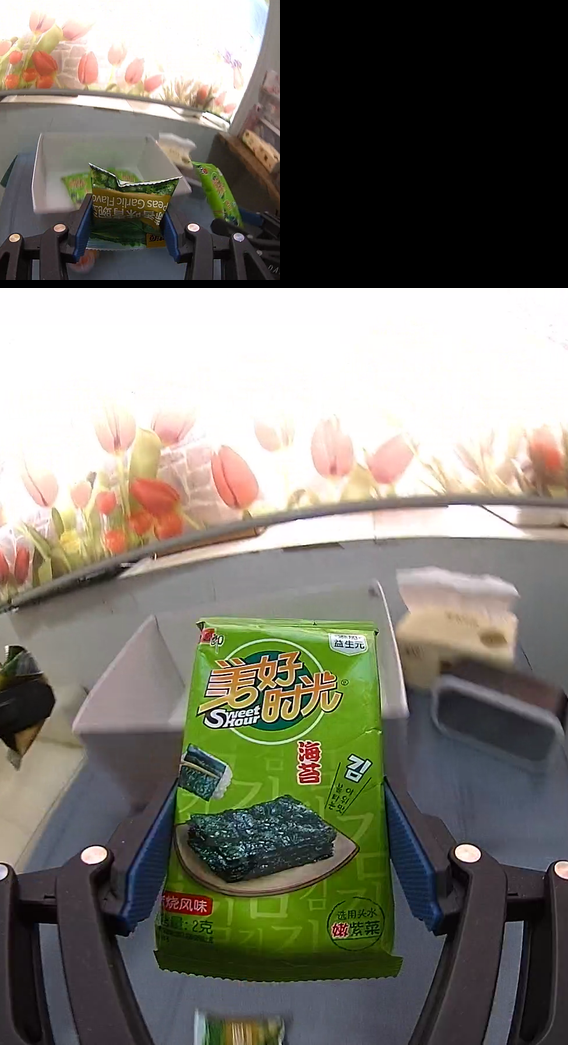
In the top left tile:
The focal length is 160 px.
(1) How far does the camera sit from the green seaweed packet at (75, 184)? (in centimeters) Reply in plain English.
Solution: 34.8 cm or so.
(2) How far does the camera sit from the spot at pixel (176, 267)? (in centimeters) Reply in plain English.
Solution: 25.0 cm or so.
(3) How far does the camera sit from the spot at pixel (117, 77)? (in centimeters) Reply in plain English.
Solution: 46.6 cm or so.
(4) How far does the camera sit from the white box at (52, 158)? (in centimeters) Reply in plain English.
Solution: 35.5 cm or so.
